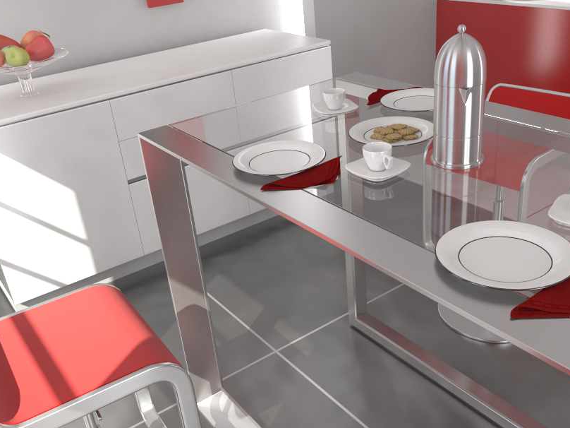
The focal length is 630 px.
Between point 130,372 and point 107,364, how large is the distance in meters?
0.06

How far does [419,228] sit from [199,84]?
1.98 meters

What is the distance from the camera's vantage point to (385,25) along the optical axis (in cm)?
404

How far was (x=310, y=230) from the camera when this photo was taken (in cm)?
115

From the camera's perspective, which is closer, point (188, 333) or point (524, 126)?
point (524, 126)

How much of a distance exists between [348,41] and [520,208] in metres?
2.97

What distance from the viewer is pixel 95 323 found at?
1.39 metres

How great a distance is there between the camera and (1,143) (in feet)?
8.08

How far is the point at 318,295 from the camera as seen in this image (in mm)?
2719

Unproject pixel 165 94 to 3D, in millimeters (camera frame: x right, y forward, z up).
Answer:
(-530, 2797, 527)

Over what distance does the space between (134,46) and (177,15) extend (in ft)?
0.98

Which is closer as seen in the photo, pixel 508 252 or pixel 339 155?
pixel 508 252

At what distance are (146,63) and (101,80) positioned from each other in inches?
11.9

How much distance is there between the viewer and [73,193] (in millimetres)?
2695

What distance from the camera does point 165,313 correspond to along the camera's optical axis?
8.87 feet

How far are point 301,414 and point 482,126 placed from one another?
122 centimetres

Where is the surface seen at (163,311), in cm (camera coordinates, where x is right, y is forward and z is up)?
(-53, 272, -42)

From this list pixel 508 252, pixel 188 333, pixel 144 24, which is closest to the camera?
pixel 508 252

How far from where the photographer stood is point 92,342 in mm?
1326

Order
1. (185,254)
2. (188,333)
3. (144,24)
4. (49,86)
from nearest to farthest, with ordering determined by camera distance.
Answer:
(185,254), (188,333), (49,86), (144,24)

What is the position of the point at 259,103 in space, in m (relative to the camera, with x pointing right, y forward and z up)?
(-0.08, 1.89, 0.33)

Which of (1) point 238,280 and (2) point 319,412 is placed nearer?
(2) point 319,412

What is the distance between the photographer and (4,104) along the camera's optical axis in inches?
104
